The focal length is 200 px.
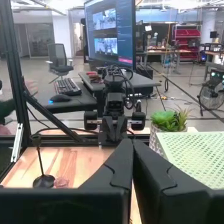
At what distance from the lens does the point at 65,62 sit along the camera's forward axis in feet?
14.956

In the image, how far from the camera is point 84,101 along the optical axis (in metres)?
1.191

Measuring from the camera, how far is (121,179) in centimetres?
6.4

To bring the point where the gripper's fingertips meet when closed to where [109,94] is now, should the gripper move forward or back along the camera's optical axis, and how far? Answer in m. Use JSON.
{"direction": "forward", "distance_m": 0.520}

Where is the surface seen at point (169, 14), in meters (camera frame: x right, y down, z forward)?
(1.385, -2.370, 4.902)

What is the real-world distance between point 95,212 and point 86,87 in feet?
4.567

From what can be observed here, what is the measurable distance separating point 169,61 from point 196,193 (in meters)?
5.663

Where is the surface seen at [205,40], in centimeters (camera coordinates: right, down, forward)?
(232.8, -177.2, 499.9)

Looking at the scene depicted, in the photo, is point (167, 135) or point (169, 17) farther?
point (169, 17)

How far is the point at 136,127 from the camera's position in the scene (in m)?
0.645

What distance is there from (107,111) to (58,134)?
364 mm

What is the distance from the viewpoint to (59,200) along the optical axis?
3.5 centimetres

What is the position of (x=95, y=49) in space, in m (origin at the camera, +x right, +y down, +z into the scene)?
(-0.120, -0.450, 1.472)

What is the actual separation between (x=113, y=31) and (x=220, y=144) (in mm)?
890

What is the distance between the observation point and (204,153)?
0.504 metres

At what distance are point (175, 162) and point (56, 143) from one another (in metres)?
0.527

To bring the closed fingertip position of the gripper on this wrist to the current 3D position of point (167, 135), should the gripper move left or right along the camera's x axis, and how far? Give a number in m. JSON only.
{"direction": "right", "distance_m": 0.151}

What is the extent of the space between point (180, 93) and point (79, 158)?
3.833 m

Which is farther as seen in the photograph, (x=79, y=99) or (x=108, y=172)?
(x=79, y=99)

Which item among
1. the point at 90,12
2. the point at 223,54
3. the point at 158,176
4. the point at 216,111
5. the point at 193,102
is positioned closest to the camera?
the point at 158,176

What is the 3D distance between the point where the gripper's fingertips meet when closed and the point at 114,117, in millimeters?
507

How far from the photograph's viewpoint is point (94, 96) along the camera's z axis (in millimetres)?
1229

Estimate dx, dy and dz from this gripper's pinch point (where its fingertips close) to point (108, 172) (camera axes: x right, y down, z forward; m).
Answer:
(-0.012, 0.001, -0.041)

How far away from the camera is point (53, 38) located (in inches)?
192.48

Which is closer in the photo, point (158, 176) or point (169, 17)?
point (158, 176)

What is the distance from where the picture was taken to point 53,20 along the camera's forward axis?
185.48 inches

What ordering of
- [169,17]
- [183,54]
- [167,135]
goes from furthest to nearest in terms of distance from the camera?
[183,54] > [169,17] > [167,135]
